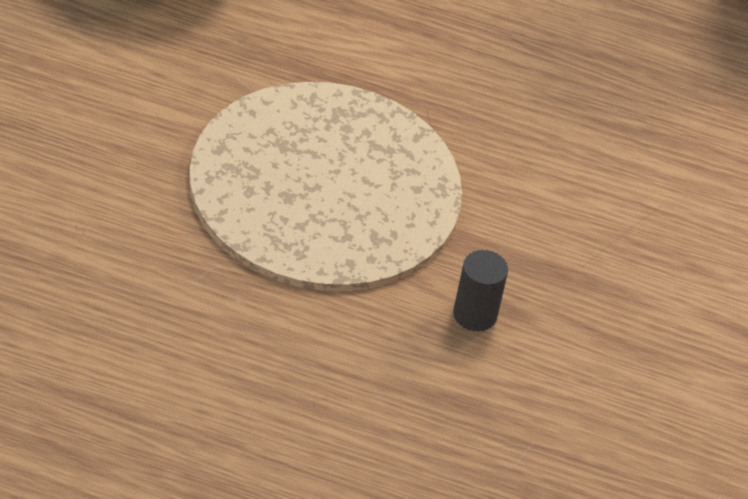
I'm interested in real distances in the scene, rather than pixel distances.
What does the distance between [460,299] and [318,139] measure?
0.323ft

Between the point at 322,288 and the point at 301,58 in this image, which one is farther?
the point at 301,58

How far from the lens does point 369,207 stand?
4.135ft

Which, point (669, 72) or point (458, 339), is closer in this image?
point (458, 339)

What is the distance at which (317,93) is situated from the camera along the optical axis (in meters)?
1.297

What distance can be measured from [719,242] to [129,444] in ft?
0.826

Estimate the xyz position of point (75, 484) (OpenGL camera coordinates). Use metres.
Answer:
(-0.105, -0.082, -1.162)

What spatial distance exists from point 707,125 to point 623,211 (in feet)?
0.202

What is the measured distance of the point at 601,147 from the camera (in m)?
1.302

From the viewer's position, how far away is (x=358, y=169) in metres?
1.273

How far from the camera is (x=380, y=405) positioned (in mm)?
1203

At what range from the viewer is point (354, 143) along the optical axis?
4.205ft

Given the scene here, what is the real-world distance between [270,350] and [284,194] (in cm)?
7.4

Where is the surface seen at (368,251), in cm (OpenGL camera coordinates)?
(-0.2, -0.1, -124.6)

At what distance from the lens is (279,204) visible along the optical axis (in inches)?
49.44

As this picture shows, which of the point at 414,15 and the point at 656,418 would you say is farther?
the point at 414,15

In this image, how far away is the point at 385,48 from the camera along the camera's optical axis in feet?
4.343
